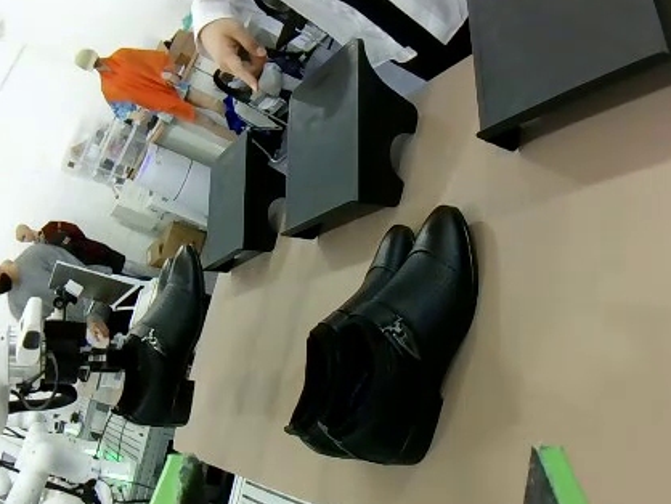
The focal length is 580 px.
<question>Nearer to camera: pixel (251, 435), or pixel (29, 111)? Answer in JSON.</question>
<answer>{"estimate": "pixel (251, 435)"}</answer>
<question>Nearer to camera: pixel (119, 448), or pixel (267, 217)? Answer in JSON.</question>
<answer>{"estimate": "pixel (267, 217)"}</answer>
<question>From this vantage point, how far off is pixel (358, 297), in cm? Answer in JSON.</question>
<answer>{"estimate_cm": 61.1}</answer>
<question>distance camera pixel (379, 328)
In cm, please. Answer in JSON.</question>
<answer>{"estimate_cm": 53.2}</answer>
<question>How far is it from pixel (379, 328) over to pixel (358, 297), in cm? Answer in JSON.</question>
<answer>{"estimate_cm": 8.4}</answer>
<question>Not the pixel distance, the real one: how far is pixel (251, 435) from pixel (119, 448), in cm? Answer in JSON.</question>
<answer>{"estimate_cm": 180.4}</answer>
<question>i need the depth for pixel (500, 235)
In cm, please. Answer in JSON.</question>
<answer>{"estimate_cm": 56.7}</answer>
